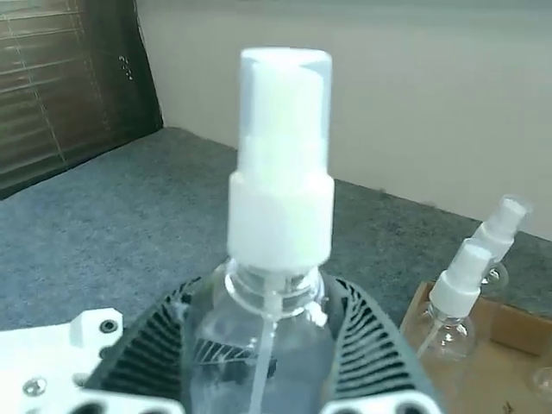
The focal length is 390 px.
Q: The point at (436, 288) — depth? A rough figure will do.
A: 22 cm
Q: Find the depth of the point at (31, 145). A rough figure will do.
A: 59 cm
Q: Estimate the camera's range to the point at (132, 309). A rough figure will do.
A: 37 cm
